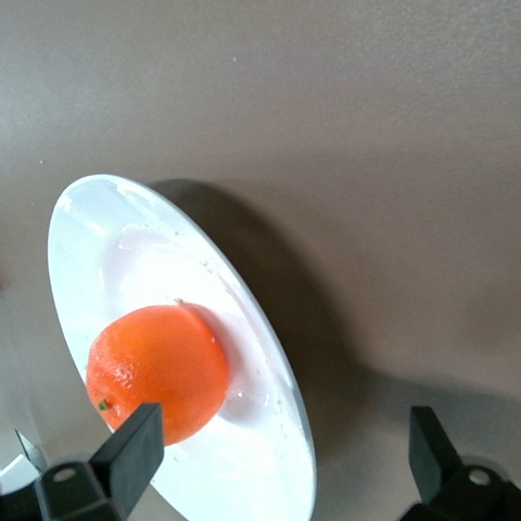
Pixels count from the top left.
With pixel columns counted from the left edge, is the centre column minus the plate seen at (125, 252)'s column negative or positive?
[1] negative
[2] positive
[2] positive
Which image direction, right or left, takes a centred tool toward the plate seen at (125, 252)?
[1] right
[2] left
[2] left
